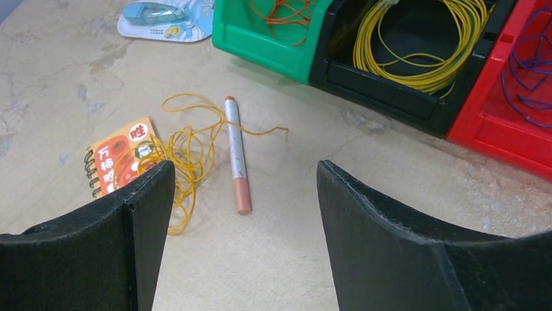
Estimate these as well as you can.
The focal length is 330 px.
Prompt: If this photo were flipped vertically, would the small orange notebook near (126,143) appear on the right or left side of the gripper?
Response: left

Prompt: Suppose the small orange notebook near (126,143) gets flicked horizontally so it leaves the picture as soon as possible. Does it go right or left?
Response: left

